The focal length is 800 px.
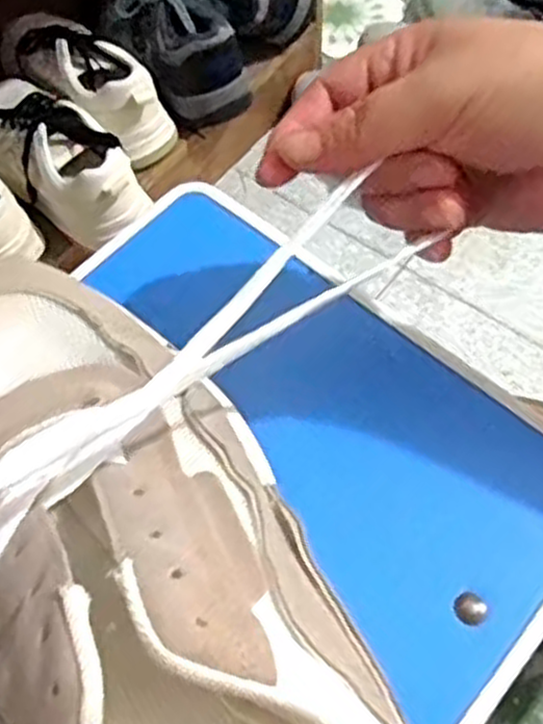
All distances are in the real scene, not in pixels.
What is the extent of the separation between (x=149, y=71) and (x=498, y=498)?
638 mm

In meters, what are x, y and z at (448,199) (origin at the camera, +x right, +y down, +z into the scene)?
(0.055, -0.050, 0.248)

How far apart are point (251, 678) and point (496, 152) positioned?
0.529 feet

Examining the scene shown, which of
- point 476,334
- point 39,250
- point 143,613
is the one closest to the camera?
point 143,613

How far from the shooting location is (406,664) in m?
0.286

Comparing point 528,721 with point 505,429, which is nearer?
point 505,429

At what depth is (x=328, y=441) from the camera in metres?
0.326

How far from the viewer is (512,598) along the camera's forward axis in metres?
0.300

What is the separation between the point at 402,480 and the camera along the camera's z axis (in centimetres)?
32.1

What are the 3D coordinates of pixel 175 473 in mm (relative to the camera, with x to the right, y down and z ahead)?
(-29, 34, 249)

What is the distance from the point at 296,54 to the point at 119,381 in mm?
799

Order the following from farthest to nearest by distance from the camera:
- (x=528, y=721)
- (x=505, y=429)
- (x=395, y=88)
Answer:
(x=528, y=721)
(x=505, y=429)
(x=395, y=88)

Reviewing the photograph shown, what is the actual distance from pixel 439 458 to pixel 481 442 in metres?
0.018

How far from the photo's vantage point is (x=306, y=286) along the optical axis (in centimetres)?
36.0

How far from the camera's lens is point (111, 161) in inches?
27.74

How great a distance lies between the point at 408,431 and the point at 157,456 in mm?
119

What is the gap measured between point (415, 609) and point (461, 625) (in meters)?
0.016

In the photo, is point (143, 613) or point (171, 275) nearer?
point (143, 613)

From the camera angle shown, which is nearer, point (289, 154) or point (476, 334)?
point (289, 154)

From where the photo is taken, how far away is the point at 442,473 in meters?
0.322

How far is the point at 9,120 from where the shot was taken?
75.0cm

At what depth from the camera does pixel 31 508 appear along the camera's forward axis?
23.2 cm

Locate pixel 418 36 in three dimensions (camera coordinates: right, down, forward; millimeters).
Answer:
(49, -107, 259)
